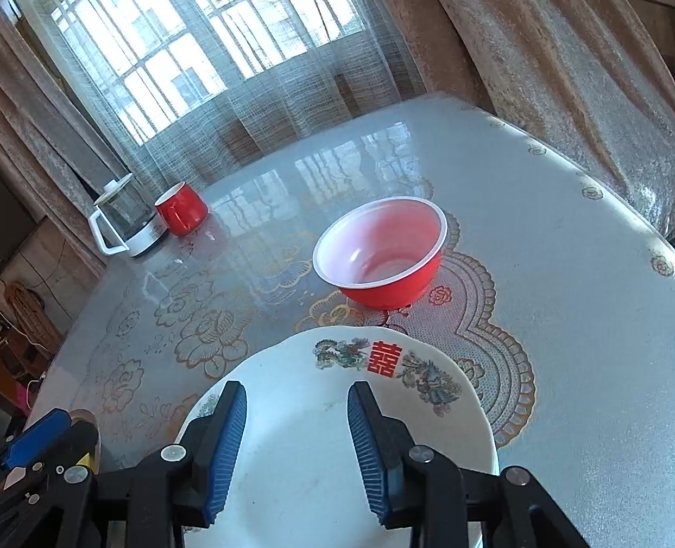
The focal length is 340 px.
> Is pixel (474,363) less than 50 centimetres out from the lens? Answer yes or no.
Yes.
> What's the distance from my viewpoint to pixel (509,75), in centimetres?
61.2 centimetres.
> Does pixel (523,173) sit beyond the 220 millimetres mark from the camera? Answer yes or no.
Yes.
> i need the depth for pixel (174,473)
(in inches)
2.4 inches.
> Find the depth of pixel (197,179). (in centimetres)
103.5 centimetres.
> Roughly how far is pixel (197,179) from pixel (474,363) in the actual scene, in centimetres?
106.9 centimetres.
